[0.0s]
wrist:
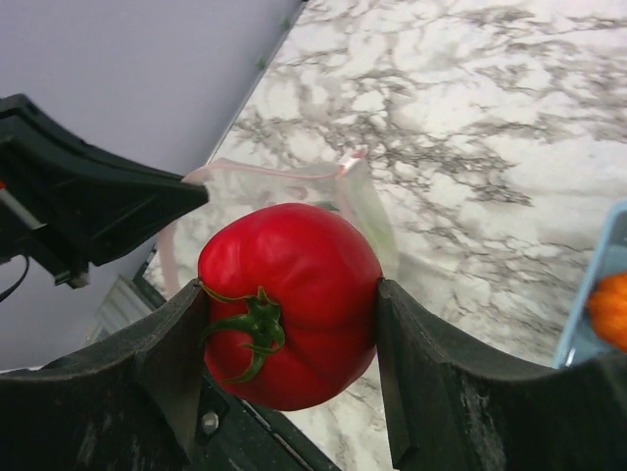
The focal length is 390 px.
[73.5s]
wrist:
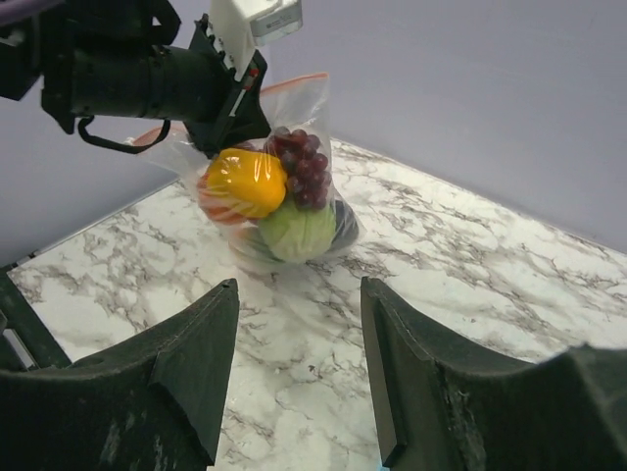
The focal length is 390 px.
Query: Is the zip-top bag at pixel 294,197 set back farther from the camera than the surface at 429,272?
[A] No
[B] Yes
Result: [A] No
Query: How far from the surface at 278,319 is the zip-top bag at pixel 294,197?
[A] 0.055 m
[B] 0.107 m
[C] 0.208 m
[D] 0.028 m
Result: [C] 0.208 m
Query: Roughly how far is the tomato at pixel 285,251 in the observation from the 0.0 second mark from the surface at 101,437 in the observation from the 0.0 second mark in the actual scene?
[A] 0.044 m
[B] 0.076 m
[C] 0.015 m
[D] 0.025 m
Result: [B] 0.076 m
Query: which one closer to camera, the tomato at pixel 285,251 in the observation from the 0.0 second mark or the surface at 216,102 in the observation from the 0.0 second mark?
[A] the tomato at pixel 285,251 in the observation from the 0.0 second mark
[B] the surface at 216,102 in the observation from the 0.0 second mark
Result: [A] the tomato at pixel 285,251 in the observation from the 0.0 second mark
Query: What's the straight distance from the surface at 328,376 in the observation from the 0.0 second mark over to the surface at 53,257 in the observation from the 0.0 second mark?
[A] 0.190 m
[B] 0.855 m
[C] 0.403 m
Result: [A] 0.190 m
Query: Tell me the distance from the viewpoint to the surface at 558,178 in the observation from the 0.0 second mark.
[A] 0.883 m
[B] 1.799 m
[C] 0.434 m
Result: [C] 0.434 m
